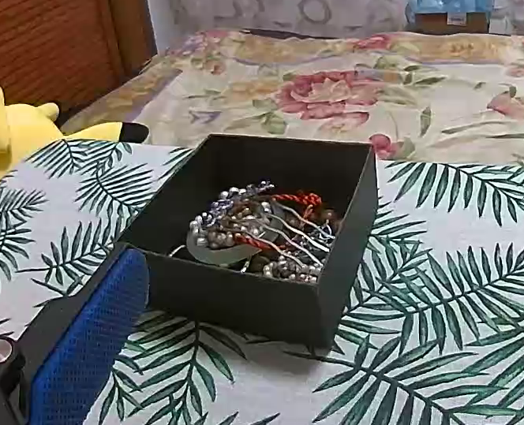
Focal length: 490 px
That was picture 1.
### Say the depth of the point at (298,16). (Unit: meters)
approximately 2.120 meters

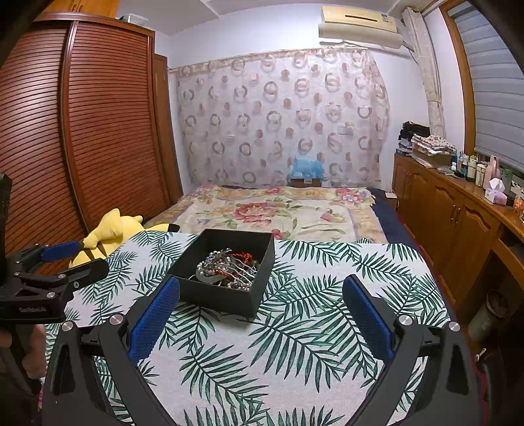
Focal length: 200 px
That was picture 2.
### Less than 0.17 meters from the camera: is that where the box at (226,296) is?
no

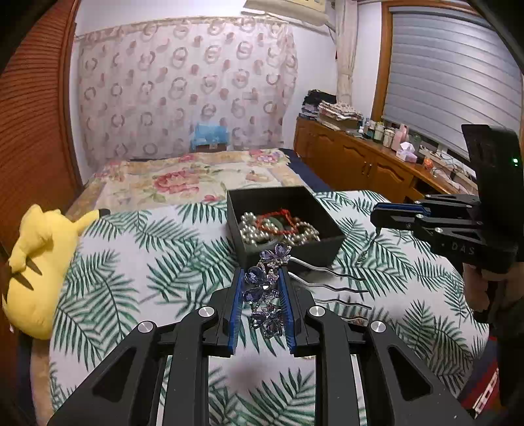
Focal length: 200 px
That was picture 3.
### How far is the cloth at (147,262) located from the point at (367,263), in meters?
approximately 0.323 meters

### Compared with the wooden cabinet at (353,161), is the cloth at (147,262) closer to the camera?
yes

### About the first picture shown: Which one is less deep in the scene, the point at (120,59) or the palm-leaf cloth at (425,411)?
the palm-leaf cloth at (425,411)

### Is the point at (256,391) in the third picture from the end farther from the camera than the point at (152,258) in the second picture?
no

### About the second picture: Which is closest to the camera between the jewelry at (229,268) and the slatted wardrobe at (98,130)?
the jewelry

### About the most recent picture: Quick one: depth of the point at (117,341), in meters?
approximately 0.145 meters

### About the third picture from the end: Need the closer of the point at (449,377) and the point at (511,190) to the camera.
the point at (449,377)

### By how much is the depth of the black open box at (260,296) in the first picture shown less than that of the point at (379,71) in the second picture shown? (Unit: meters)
1.111 meters

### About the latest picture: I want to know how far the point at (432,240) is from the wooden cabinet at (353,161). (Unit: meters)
approximately 1.565 meters

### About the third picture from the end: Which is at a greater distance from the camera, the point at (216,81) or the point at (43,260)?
the point at (216,81)

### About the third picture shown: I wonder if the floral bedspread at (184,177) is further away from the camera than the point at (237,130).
no

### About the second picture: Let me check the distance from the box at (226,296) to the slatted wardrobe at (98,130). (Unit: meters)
approximately 1.112 meters

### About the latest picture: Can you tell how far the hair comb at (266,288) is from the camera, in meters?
approximately 0.120 meters

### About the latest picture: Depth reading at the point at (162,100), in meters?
approximately 1.499 meters

